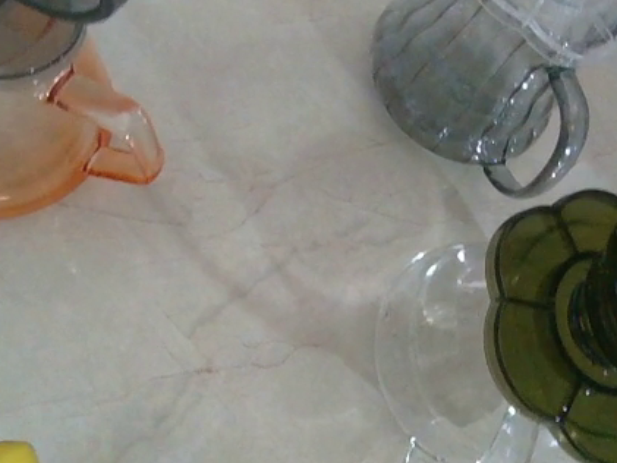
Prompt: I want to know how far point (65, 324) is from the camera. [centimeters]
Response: 23.9 centimetres

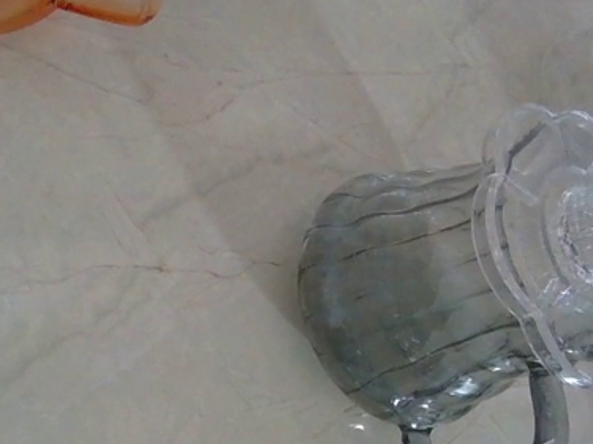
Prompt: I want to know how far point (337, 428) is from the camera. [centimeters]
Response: 24.6 centimetres

